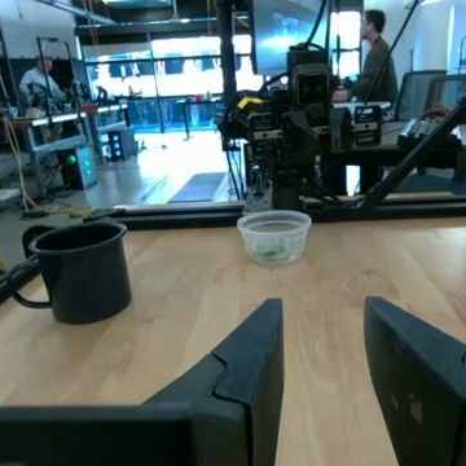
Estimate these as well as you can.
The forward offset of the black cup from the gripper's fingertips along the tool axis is 0.306 metres.
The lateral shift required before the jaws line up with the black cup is 0.222 metres to the left.
